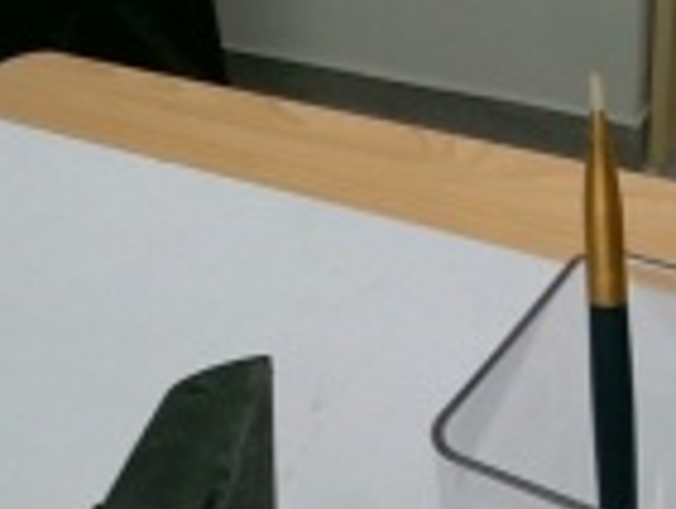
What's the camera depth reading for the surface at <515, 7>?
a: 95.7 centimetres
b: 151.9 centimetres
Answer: b
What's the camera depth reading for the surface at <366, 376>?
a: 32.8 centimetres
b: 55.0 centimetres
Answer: a
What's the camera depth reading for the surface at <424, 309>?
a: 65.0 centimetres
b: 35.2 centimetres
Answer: b
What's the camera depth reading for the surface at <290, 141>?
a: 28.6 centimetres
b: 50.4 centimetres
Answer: b
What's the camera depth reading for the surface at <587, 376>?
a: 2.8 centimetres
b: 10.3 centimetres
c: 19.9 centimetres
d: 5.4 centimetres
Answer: c
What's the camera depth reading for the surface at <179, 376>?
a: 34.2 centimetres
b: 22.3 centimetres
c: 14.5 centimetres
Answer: a
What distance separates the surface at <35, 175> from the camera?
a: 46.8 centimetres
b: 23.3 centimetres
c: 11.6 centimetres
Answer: a
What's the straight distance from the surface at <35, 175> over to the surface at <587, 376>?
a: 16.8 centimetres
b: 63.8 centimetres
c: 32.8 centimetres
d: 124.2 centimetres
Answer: c
